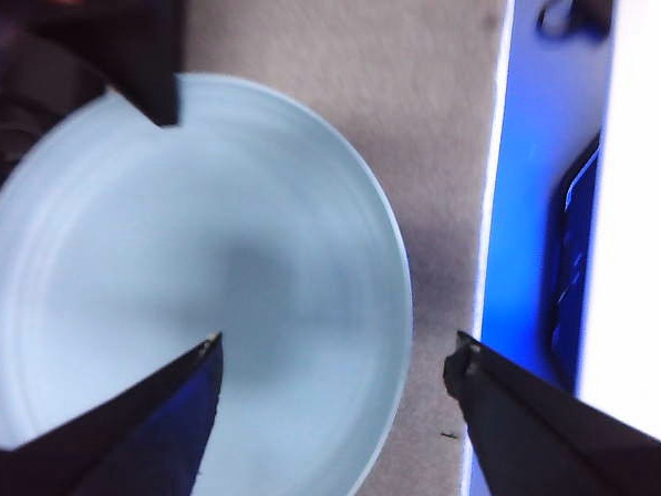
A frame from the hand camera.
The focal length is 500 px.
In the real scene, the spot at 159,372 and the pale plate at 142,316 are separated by 14.3 centimeters, point to point.
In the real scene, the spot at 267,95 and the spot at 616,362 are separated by 20.2 centimeters, point to point.
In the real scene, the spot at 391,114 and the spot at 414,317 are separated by 11.5 centimeters, point to point.
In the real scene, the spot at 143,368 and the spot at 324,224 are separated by 10.9 centimeters, point to point.
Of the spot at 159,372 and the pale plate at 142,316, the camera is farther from the pale plate at 142,316.
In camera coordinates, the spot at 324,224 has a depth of 21.9 centimeters.
